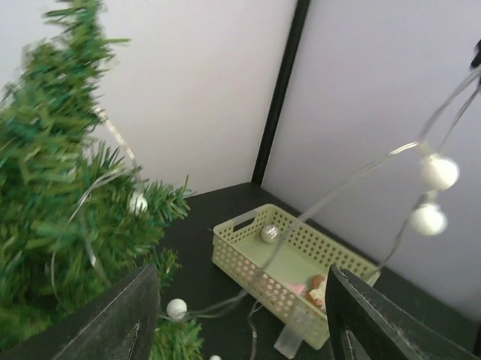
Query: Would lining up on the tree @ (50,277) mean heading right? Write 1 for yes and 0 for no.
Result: 0
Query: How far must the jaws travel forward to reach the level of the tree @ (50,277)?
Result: The tree @ (50,277): 5.3 cm.
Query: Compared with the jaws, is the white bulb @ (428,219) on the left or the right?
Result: Right.
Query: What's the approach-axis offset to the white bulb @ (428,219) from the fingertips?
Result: About 5.8 cm along the axis.
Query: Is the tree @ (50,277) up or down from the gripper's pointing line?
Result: Go down.
